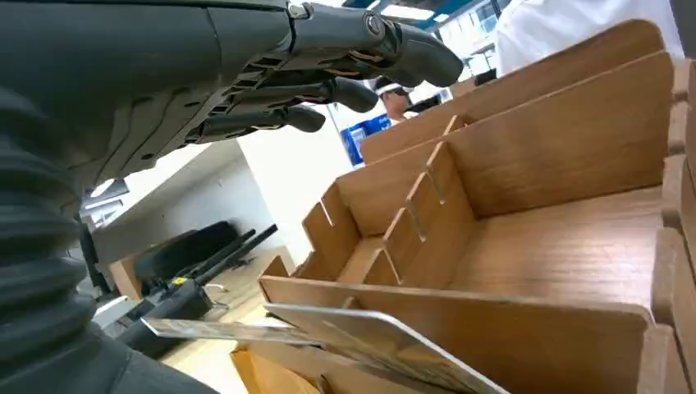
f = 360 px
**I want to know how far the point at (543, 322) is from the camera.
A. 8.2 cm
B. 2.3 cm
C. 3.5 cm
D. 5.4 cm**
A. 8.2 cm

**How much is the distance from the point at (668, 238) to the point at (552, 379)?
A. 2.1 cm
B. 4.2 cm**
B. 4.2 cm

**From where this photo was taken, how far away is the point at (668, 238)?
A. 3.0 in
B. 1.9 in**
A. 3.0 in

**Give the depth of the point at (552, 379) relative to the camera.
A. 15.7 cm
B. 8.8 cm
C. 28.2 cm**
B. 8.8 cm

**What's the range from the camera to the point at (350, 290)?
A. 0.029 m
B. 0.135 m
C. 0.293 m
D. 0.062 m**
B. 0.135 m

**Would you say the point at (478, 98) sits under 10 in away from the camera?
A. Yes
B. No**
A. Yes

